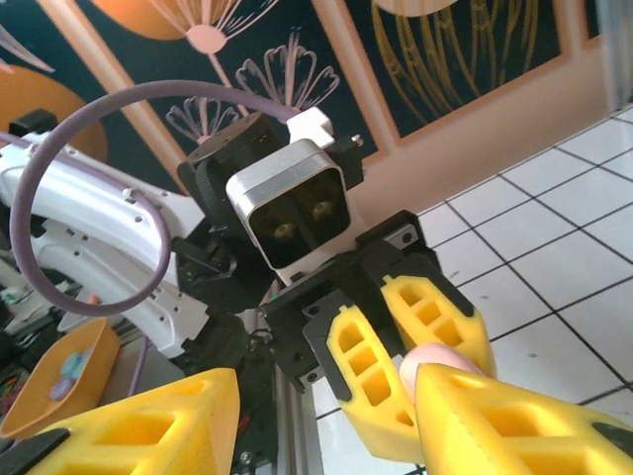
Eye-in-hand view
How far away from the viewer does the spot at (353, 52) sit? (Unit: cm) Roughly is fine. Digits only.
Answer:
63
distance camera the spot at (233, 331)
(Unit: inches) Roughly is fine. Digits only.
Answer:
19
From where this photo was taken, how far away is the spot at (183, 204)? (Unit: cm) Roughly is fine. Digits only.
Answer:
32
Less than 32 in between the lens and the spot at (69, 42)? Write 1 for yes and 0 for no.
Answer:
1
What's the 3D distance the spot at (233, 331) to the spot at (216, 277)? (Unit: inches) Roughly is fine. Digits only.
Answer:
8
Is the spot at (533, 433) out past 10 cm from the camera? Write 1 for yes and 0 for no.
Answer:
0
